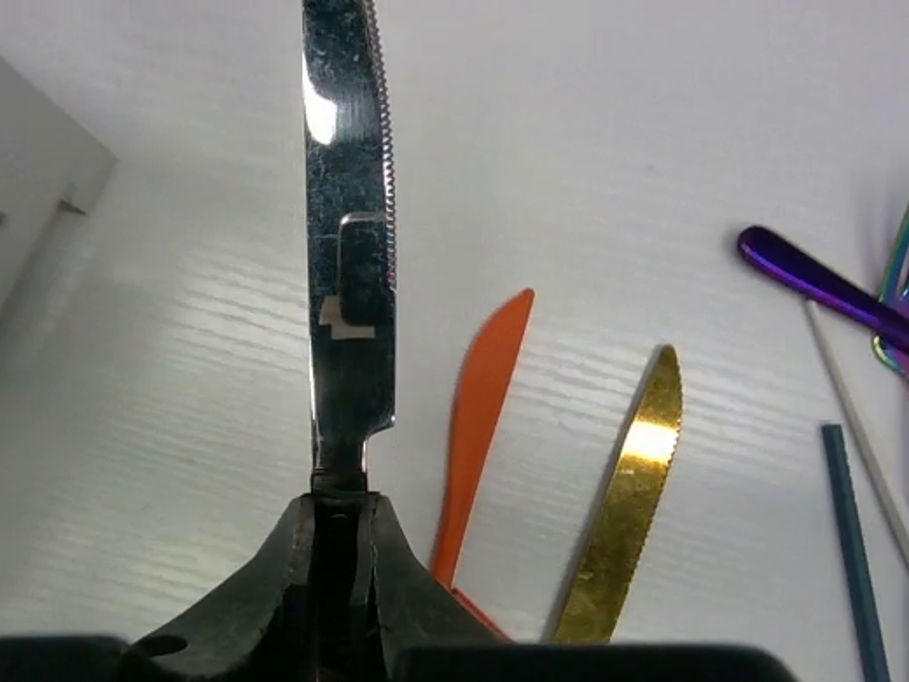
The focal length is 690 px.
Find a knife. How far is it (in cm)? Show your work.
Location: (631, 494)
Endpoints: (604, 491), (655, 510)
Size in pixels = sqrt((655 - 604)^2 + (510 - 491)^2) = 54 px
Actual size ≈ 1.6 cm
Distance from the camera = focal length * actual size / size in pixels = 690 * 1.6 / 54 = 20.4 cm
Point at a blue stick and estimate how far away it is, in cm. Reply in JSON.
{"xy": [873, 651], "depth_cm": 20.8}
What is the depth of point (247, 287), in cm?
20.7
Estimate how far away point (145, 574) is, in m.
0.211
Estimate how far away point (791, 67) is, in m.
0.203
